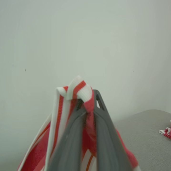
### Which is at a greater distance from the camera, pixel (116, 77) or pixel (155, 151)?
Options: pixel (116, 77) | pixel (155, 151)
pixel (116, 77)

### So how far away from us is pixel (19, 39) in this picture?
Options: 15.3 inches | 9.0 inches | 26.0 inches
15.3 inches

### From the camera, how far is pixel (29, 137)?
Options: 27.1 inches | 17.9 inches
17.9 inches

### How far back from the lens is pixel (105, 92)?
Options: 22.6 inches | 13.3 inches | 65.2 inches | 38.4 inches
22.6 inches

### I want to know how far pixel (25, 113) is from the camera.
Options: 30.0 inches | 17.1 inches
17.1 inches

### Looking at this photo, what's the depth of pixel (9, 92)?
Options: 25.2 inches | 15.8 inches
15.8 inches

